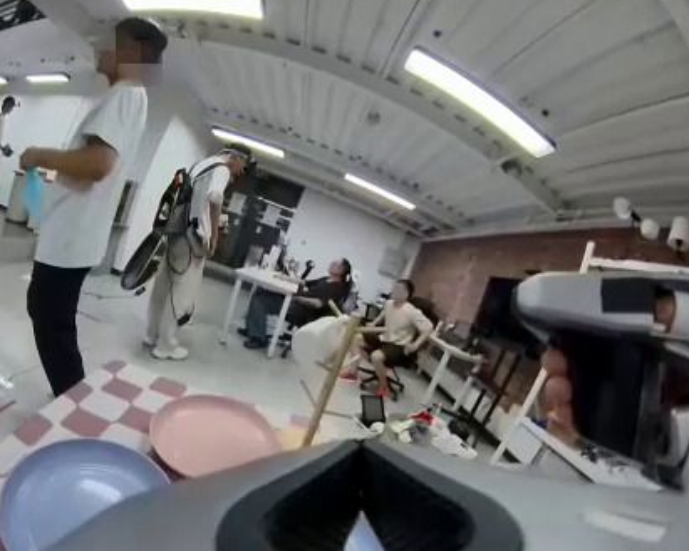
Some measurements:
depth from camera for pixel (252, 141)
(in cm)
356 centimetres
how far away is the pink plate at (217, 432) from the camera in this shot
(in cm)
43 centimetres
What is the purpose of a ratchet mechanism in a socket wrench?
It lets the handle swing back freely while turning the fastener in only one direction.
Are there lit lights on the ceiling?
Yes, several are lit.
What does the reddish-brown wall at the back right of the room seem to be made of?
It seems to be made of brick.
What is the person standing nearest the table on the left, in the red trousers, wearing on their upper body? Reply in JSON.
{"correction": "The trousers are black, not red", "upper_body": "white short-sleeved T-shirt"}
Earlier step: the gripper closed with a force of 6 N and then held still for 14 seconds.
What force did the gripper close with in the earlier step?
The gripper closed with a force of 6 N.
